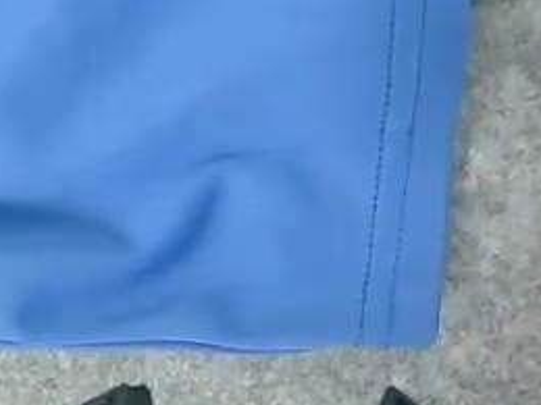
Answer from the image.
* **the blue shirt at (11,57) ↔ pixel (248,102) distance (millimetres):** 60
* **distance camera to pixel (127,368) (millimetres):** 250
* **the blue shirt at (11,57) depth (millimetres):** 232
* **pixel (13,84) z-depth (millimetres):** 233
* **Distance (pixel (227,133), pixel (57,399)) (millimetres):** 86
* **measured depth of pixel (248,102) (millimetres):** 241
